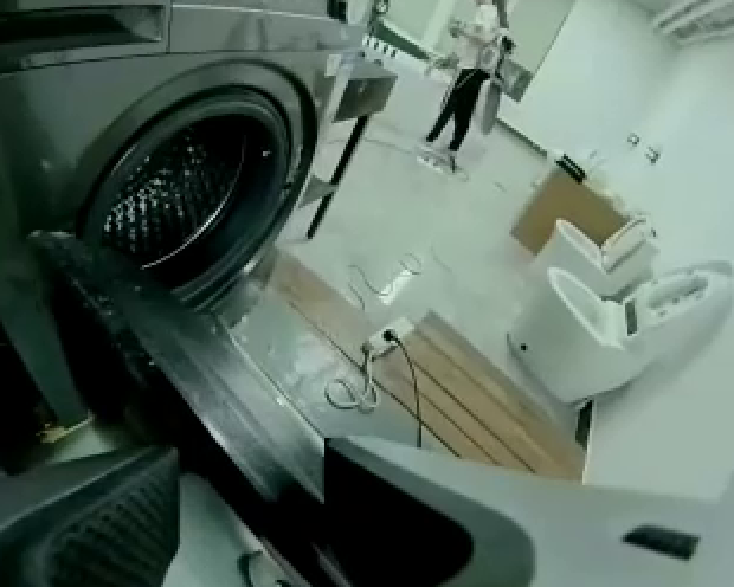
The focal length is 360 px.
Find the depth of pixel (228, 230). A rough figure will do.
=> approx. 0.6m
What distance separates pixel (512, 223) from the camera? A rough figure will do.
=> approx. 3.0m
I want to know how far pixel (425, 249) is from the camera. A rough figure will do.
=> approx. 2.1m
From where the camera stands, is pixel (332, 252) or the washing machine @ (81, 5) closer?
=> the washing machine @ (81, 5)
how far apart the washing machine @ (81, 5) and pixel (488, 152)
A rough figure will do.
=> approx. 4.7m
the depth at pixel (548, 334)? A rough figure will do.
=> approx. 1.7m
Quick one: depth of pixel (488, 152)? A rough figure will do.
=> approx. 4.3m
